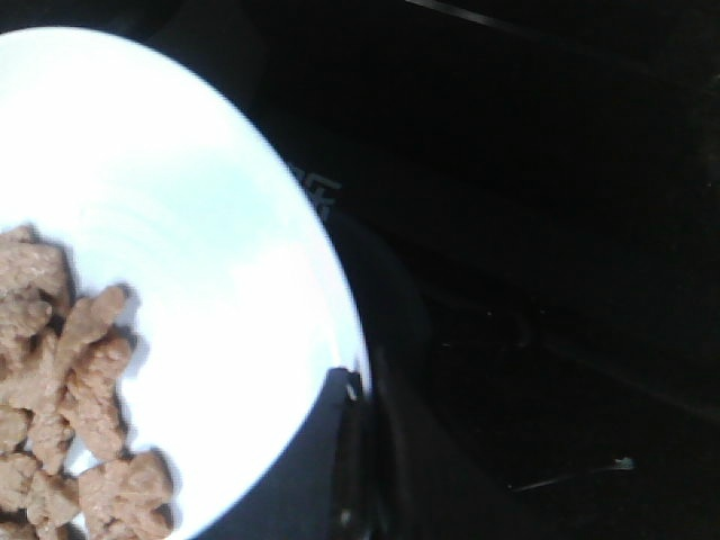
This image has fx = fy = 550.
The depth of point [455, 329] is 186 mm.
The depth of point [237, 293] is 140 mm.
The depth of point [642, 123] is 182 mm.
